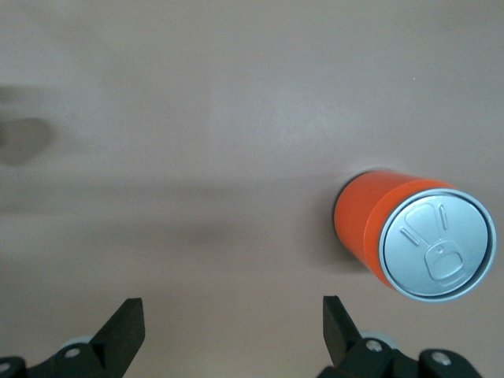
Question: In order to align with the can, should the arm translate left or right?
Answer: I'm going with right.

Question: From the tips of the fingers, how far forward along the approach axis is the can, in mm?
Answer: 253 millimetres from the fingertips.

